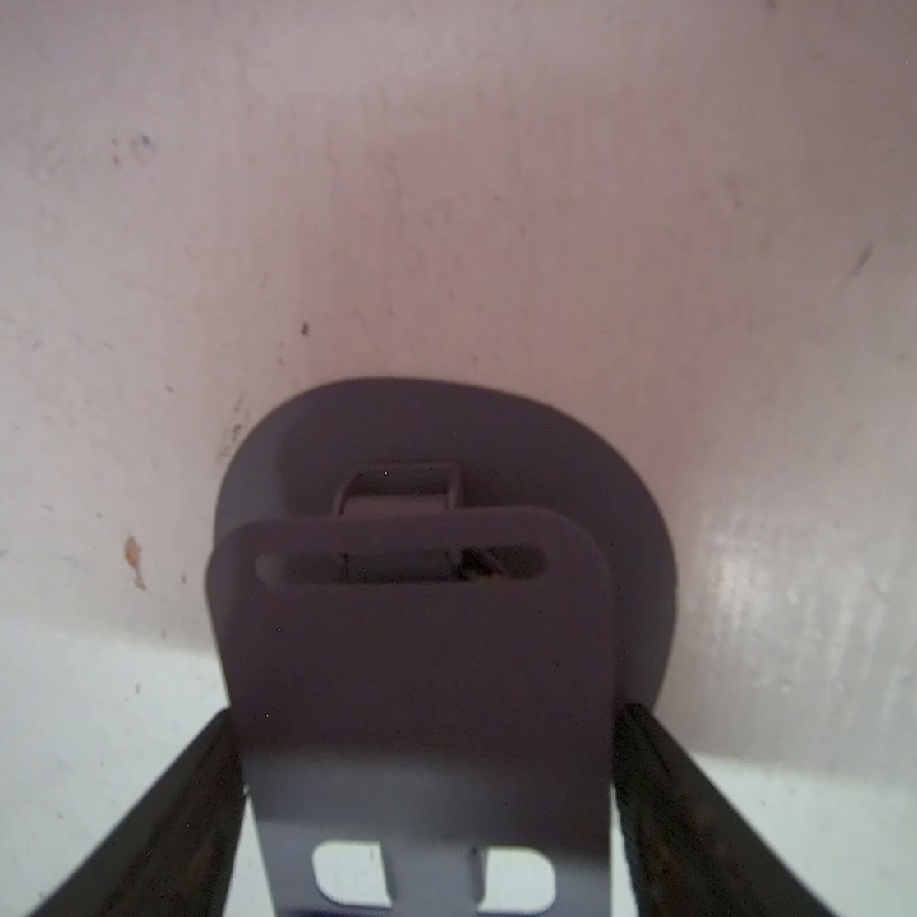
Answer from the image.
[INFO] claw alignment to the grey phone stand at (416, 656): Left by 0.3 cm / up by 2.3 cm.
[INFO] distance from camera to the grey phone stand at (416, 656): 8.1 cm.
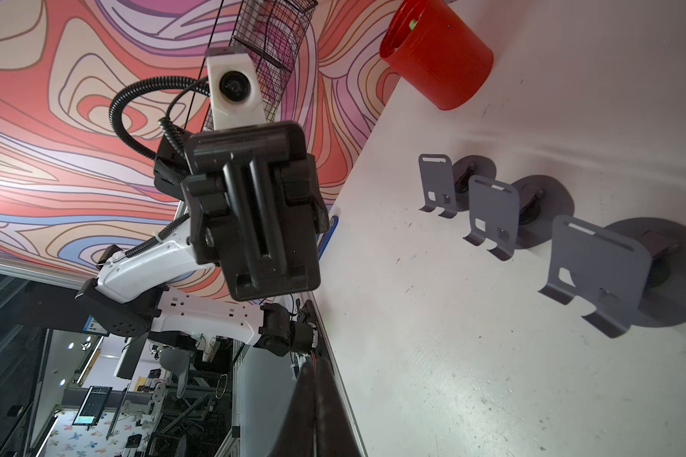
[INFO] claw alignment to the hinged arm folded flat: Left by 3.9 cm / up by 2.6 cm.
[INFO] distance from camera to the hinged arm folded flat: 15.3 cm.
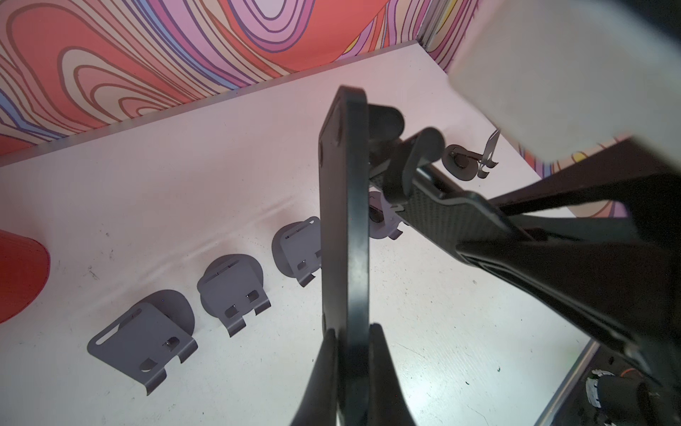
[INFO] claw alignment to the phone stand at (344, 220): Right by 0.1 cm / up by 5.0 cm.
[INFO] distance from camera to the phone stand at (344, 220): 7.6 cm.
